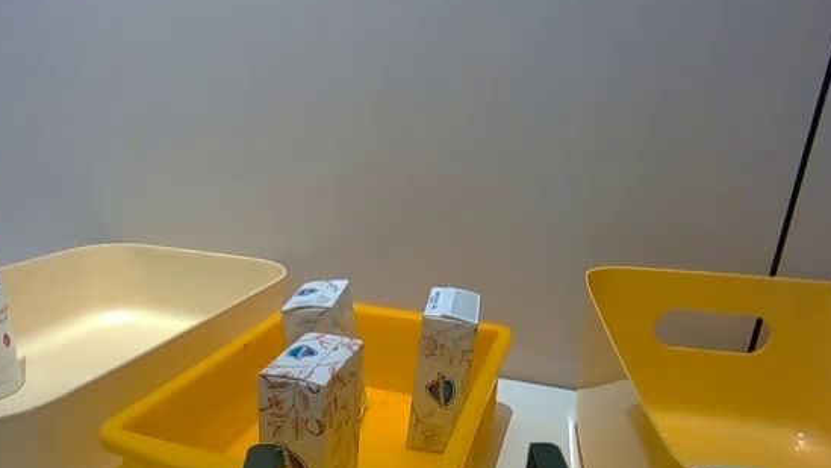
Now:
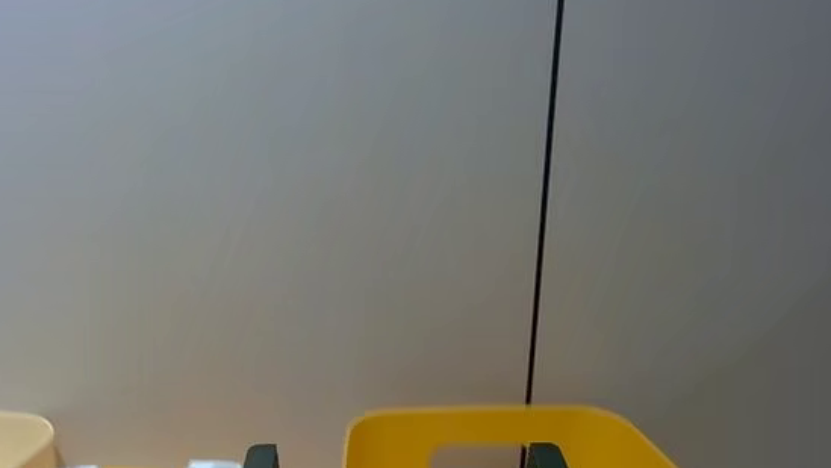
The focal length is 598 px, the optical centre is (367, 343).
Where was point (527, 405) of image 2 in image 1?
[771, 276]
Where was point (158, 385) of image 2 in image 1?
[386, 236]
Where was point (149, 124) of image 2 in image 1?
out of view
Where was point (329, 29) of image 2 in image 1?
out of view
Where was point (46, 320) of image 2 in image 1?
[292, 168]
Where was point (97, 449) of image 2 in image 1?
hidden
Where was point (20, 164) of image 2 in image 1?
[291, 14]
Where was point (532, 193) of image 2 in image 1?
[825, 33]
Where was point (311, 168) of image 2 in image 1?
[575, 13]
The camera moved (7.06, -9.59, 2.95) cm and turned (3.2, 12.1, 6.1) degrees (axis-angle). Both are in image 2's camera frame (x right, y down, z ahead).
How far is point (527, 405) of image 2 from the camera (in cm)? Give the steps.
Match in image 1: (771, 276)
Lens distortion: small
Without the rotation = (771, 276) rotated by (-3.2, -12.1, -6.1) degrees = (600, 283)
Disparity in y = 283 - 405 = -122 px
Pixels from centre = 283 - 343 = -60 px
Depth = (focal length * move down - pixels from centre * move ahead) / disparity = (598 * (-9.59) - (-60) * 2.95) / (-122) = (-5734.82 - (-177)) / (-122) = -5557.82 / (-122) = 45.6 cm
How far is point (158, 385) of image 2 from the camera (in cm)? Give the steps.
Match in image 1: (386, 236)
Lens distortion: small
Without the rotation = (386, 236) rotated by (-3.2, -12.1, -6.1) degrees = (249, 274)
Disparity in y = 274 - 385 = -111 px
Pixels from centre = 274 - 343 = -69 px
Depth = (focal length * move down - pixels from centre * move ahead) / disparity = (598 * (-9.59) - (-69) * 2.95) / (-111) = (-5734.82 - (-203.55)) / (-111) = -5531.27 / (-111) = 49.8 cm
